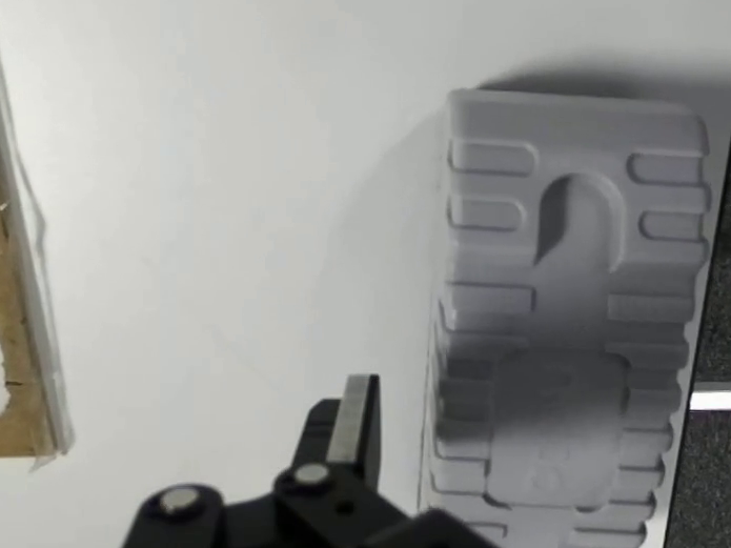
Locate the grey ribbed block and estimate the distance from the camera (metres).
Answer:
[581,299], 0.145 metres

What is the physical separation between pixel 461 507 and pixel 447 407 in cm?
2.6

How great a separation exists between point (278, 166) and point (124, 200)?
4.3 centimetres

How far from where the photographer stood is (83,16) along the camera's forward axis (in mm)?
189

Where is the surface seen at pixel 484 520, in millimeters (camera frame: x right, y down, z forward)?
(28, 58, 164)

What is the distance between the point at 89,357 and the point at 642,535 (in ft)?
0.531

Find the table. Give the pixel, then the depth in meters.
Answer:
[225, 199], 0.201 meters

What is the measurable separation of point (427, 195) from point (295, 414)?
0.080 metres

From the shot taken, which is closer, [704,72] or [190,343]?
[704,72]

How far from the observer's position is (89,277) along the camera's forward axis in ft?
0.695

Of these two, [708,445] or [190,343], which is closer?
[190,343]

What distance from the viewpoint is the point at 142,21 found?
188mm

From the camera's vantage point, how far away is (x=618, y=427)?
0.151 m

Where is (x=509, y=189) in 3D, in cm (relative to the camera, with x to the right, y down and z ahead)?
(2.9, -1.7, 14.4)

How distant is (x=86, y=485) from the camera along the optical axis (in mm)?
237

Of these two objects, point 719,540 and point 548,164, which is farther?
point 719,540

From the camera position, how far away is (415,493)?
0.228 metres

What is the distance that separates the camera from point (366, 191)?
19.7cm

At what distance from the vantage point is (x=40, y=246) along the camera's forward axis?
210 millimetres
